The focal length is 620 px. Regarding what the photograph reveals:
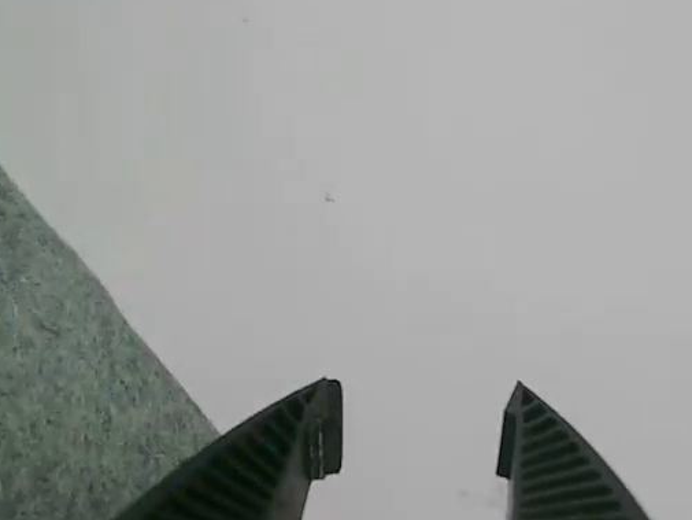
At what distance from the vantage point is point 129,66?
26.3 cm

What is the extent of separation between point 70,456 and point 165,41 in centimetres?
17.9

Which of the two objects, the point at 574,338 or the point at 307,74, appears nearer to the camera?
the point at 307,74

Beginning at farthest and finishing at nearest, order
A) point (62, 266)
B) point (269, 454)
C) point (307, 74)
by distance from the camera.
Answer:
point (62, 266)
point (307, 74)
point (269, 454)

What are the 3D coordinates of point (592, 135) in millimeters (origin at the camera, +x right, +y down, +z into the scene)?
(104, -52, 256)

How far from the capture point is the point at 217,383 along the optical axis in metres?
0.352

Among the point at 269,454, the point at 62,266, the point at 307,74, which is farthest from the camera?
the point at 62,266

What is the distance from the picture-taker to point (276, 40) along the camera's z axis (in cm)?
25.2

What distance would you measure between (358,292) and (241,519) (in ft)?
0.745

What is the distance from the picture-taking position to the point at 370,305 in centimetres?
31.7

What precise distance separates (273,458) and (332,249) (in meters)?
0.205

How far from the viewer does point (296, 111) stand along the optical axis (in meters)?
0.268

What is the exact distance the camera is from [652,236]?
0.894 feet

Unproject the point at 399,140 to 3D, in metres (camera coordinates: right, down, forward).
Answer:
(0.023, -0.052, 0.270)

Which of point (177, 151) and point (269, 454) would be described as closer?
point (269, 454)

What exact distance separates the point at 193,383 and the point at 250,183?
0.430 ft

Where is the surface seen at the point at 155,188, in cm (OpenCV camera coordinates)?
(-8.9, -3.3, 29.4)

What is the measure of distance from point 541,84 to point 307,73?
96mm

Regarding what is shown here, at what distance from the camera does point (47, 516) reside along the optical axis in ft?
0.828

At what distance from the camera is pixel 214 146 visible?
0.917 feet

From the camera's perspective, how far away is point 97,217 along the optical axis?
305 mm

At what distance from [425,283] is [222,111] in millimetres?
124

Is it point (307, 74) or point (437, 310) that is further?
point (437, 310)
